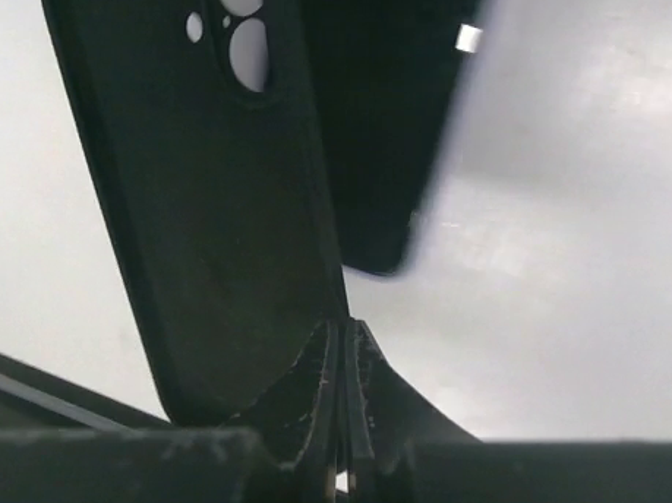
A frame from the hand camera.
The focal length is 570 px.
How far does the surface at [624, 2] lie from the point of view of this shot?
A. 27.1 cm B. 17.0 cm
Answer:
B
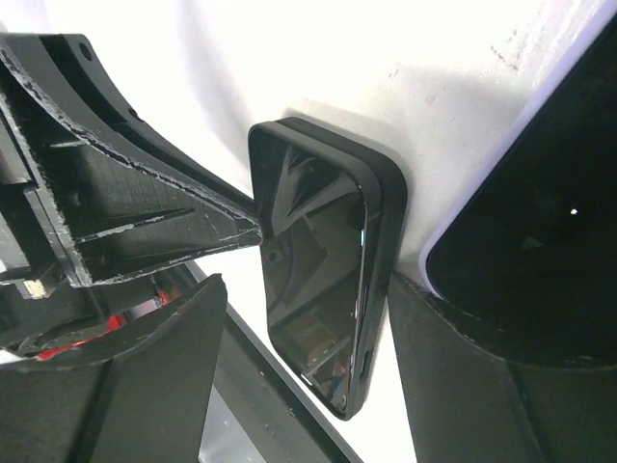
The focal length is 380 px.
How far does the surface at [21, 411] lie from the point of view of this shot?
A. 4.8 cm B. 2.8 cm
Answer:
A
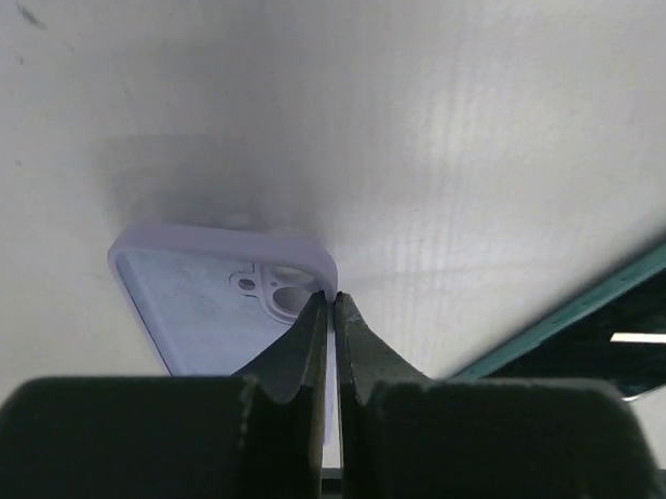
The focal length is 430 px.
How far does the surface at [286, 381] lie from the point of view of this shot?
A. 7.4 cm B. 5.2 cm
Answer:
A
